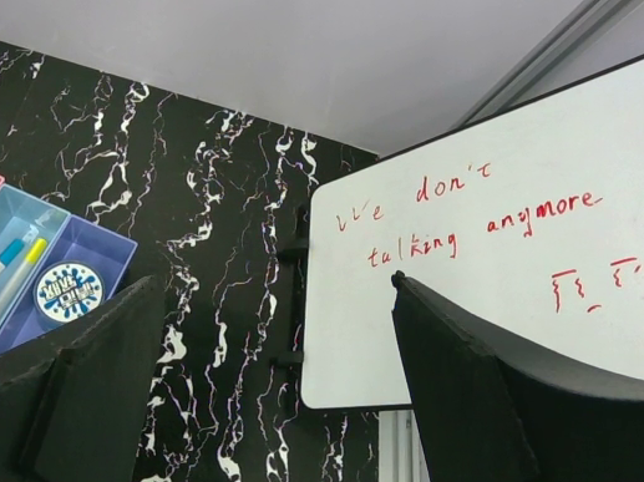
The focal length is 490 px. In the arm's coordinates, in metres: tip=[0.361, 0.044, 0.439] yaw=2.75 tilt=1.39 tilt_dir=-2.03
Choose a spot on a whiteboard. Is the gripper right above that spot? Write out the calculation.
Whiteboard: at (531, 216)
Where the gripper would land: (150, 433)
Gap right in the image: about 0.305 m
Gap up in the image: about 0.169 m
Image right, in the arm's axes = (cos(yaw), sin(yaw)) = (cos(2.75), sin(2.75)) = (-0.924, 0.382)
Image up, in the arm's axes = (-sin(yaw), cos(yaw)) = (-0.382, -0.924)
Move = gap right * image right + gap up * image up = 0.305 * (-0.924, 0.382) + 0.169 * (-0.382, -0.924) = (-0.346, -0.040) m
Target = tip + move = (0.361, 0.044) + (-0.346, -0.040) = (0.015, 0.004) m
Length of the move = sqrt((-0.346)^2 + (-0.040)^2) = 0.348 m
Lined up (within 0.02 m)? 0.348 >= 0.02, so no
